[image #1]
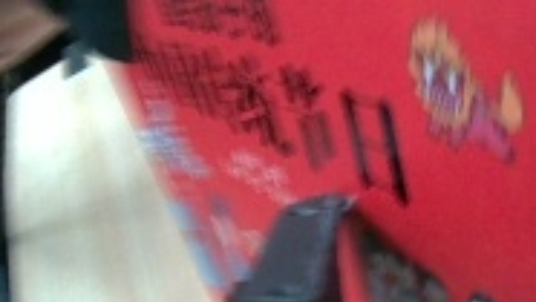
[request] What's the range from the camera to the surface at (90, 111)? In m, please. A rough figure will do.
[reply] 0.53 meters
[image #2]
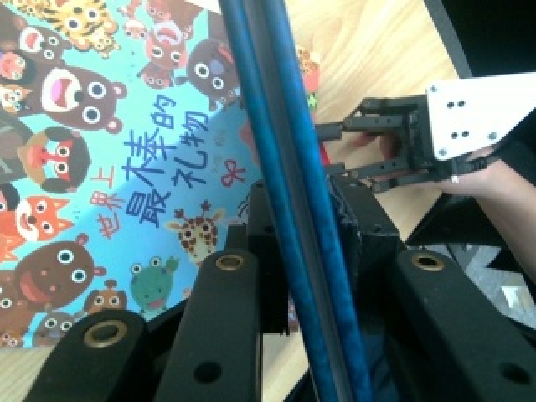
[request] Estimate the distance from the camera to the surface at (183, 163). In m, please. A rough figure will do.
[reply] 0.29 meters
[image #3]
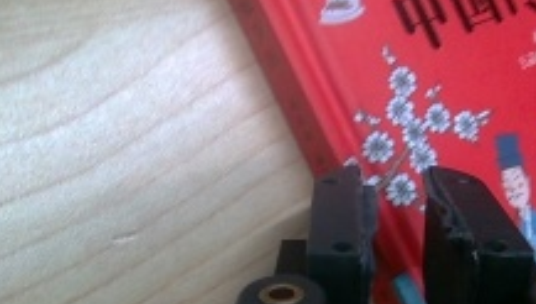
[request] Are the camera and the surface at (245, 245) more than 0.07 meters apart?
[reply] yes
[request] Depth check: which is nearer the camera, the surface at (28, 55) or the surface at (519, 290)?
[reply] the surface at (519, 290)
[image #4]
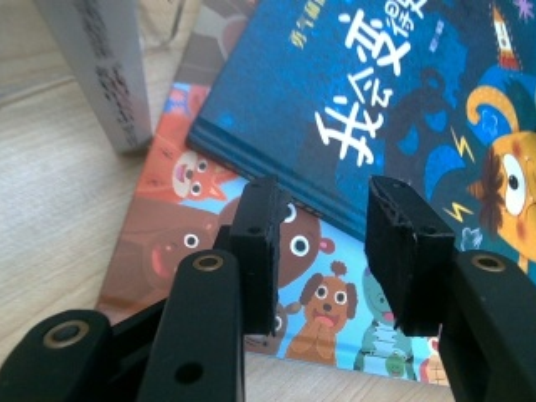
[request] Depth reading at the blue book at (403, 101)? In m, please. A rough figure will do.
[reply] 0.18 meters
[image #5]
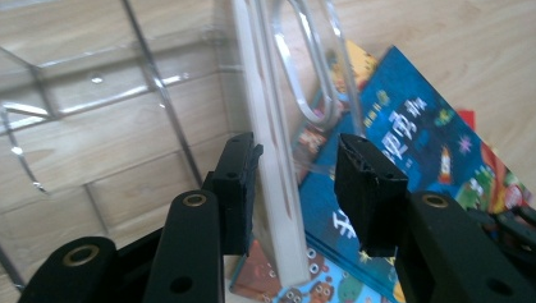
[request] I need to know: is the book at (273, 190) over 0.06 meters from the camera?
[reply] yes
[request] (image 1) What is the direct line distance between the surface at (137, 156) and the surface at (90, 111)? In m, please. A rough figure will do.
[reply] 0.09 meters
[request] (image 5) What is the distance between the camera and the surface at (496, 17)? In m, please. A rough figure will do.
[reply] 0.37 meters
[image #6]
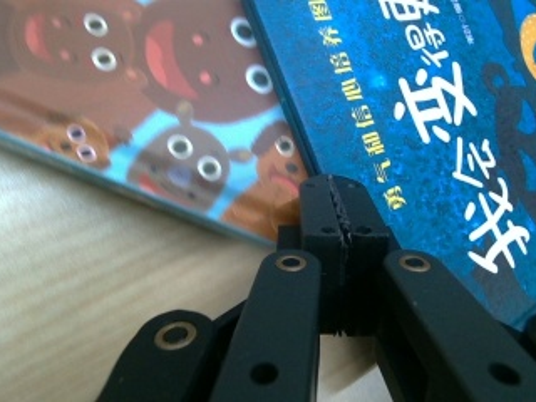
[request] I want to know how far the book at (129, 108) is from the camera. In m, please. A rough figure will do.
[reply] 0.10 meters
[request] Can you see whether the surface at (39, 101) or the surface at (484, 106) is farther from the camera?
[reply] the surface at (484, 106)
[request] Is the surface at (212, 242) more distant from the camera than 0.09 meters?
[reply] yes
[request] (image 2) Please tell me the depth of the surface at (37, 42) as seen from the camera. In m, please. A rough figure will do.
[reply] 0.24 meters
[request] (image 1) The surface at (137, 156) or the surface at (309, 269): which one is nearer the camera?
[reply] the surface at (309, 269)
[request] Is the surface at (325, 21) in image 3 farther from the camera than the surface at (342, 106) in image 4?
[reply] no
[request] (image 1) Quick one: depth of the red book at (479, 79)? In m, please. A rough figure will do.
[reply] 0.06 meters
